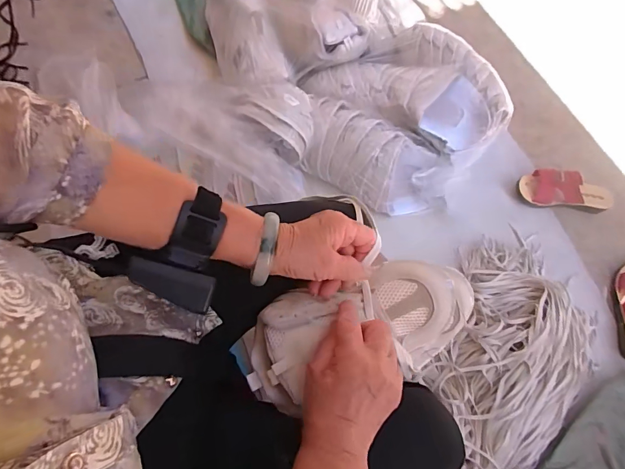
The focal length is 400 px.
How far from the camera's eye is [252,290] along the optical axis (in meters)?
0.45

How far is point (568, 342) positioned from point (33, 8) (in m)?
1.54

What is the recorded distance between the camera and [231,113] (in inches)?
30.49

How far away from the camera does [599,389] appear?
794mm

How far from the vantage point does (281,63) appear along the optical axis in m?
0.87

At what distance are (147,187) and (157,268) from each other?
0.07 metres

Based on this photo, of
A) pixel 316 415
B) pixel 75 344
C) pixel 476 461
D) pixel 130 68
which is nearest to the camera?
pixel 75 344

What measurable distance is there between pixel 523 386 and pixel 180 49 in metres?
1.10

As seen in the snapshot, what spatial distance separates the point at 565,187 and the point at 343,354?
2.877ft

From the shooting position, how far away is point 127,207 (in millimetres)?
294

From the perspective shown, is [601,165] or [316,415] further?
[601,165]

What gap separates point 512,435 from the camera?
0.71m

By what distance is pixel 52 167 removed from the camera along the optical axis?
0.26 meters

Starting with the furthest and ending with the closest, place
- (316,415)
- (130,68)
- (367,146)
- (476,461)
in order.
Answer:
(130,68), (367,146), (476,461), (316,415)

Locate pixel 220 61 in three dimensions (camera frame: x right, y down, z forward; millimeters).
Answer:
(-219, -411, 948)

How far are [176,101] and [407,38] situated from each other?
552mm

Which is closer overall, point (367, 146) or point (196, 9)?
point (367, 146)

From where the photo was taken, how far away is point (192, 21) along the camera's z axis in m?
1.06

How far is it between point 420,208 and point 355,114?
0.27m

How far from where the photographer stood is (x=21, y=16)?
42.88 inches

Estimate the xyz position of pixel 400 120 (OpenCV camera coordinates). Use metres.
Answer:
(0.184, -0.239, 0.828)

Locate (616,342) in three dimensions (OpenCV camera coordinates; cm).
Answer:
(67.7, 24.0, 87.3)
